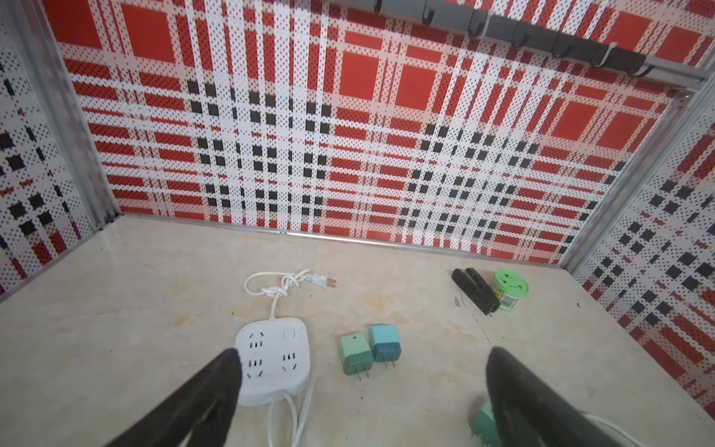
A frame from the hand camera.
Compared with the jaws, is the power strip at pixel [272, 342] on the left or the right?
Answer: left
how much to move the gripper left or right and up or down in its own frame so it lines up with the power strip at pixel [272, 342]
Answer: 0.125 meters left and 0.213 meters down
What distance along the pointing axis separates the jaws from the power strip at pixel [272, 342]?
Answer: 0.185 meters
